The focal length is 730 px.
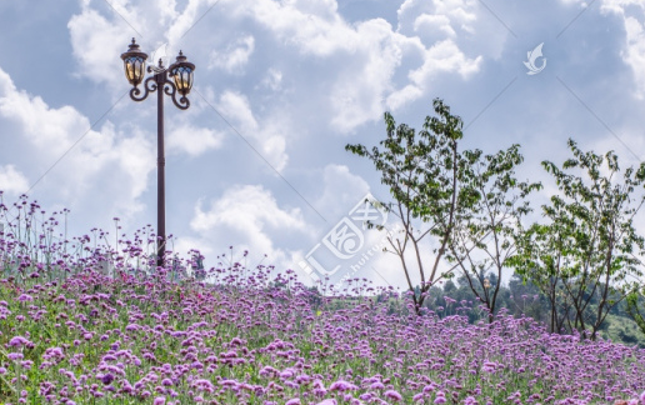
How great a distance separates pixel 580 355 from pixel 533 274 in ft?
45.2

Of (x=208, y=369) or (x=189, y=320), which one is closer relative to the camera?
(x=208, y=369)

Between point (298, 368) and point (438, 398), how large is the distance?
2.04 meters

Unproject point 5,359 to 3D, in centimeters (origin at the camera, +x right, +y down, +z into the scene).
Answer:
(-324, 162, 748)

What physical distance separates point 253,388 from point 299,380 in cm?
48

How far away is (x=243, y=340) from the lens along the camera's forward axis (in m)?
9.30

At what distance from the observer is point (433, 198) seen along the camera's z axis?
83.4 ft

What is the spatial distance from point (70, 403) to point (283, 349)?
9.18ft

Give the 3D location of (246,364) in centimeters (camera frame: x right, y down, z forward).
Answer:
(-80, 173, 768)

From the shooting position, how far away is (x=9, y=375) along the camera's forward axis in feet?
22.7

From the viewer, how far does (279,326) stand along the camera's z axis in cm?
1035

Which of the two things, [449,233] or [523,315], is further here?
[449,233]

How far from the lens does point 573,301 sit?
25108 mm

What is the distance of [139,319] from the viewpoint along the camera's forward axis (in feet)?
31.4

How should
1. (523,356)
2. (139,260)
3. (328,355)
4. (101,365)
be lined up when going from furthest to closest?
1. (139,260)
2. (523,356)
3. (328,355)
4. (101,365)

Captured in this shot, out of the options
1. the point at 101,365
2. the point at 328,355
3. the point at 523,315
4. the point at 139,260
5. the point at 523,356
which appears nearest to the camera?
the point at 101,365

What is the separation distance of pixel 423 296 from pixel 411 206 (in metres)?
3.50

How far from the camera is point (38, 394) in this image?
663 centimetres

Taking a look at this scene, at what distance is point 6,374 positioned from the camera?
6.66 metres

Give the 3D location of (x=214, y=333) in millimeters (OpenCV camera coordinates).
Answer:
(-1430, 1741, 9606)

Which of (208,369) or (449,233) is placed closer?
(208,369)

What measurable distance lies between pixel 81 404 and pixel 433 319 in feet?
29.6

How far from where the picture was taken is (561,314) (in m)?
30.5
